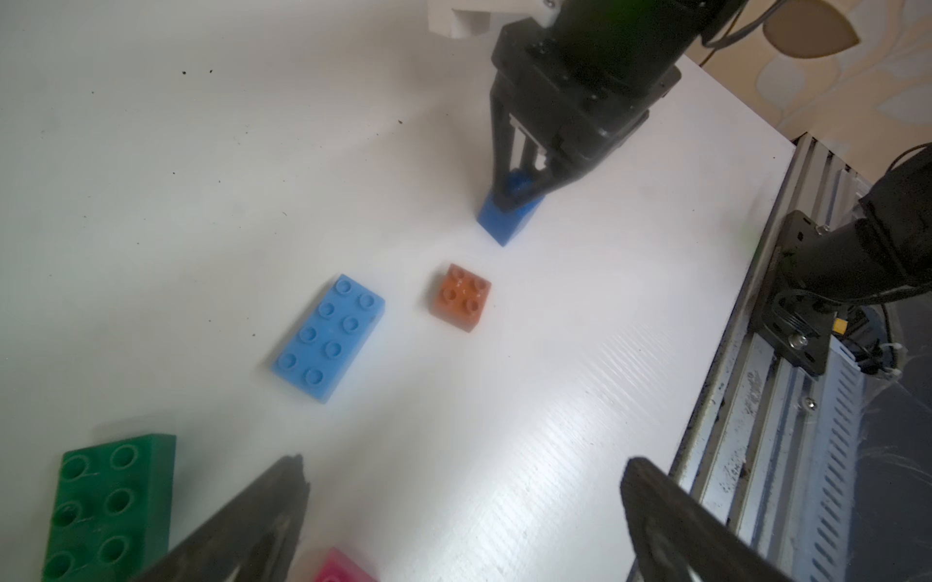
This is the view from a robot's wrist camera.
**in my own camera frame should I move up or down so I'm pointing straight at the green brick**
Down

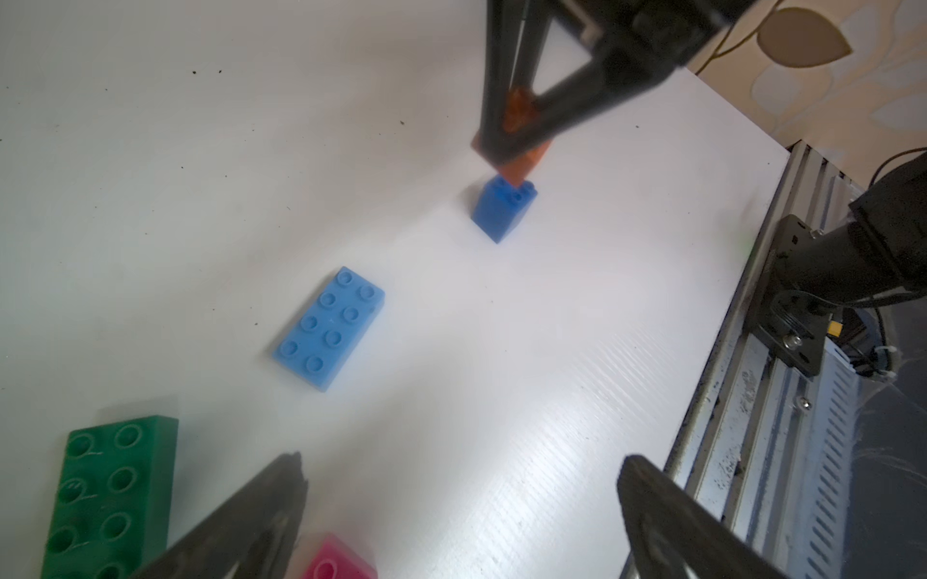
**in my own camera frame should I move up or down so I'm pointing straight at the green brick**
Down

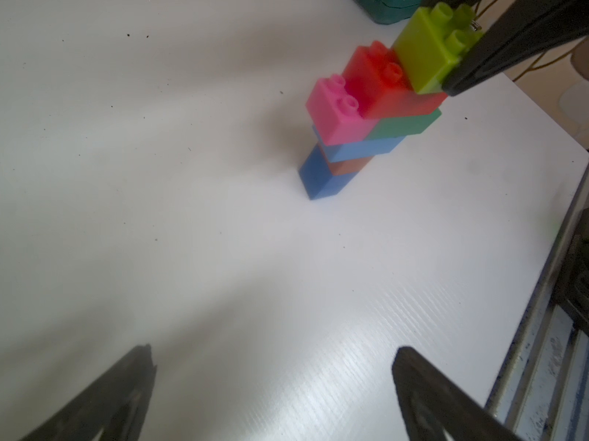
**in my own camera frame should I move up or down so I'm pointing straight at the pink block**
Up

